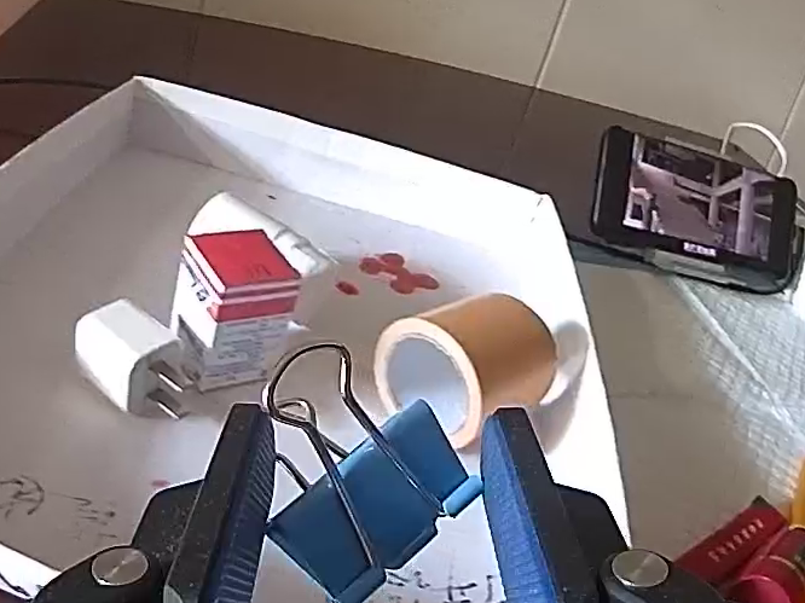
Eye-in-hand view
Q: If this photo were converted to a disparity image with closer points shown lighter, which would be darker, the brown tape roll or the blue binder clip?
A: The brown tape roll
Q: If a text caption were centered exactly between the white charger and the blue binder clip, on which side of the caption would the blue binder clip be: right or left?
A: Right
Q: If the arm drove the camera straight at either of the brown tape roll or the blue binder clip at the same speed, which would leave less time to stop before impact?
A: The blue binder clip
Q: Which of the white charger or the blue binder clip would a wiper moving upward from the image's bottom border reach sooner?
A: The blue binder clip
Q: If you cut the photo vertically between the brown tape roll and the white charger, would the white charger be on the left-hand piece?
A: Yes
